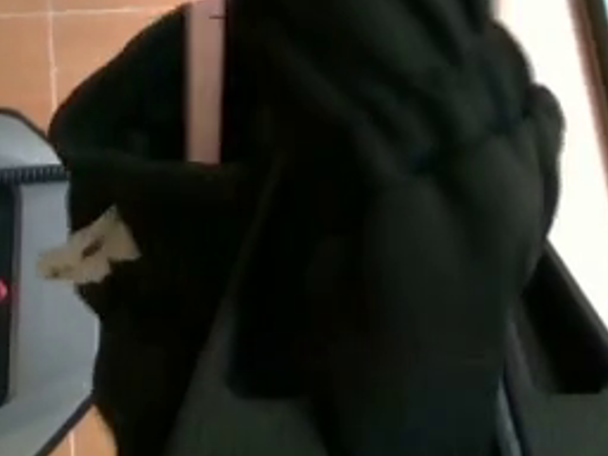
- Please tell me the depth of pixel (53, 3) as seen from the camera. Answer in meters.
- 1.218 m
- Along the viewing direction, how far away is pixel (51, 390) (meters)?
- 0.911 m
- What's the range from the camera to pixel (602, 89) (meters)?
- 1.336 m
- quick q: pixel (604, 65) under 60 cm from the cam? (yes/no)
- no
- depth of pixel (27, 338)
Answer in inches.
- 36.2 in
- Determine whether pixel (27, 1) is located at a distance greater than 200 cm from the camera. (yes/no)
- no
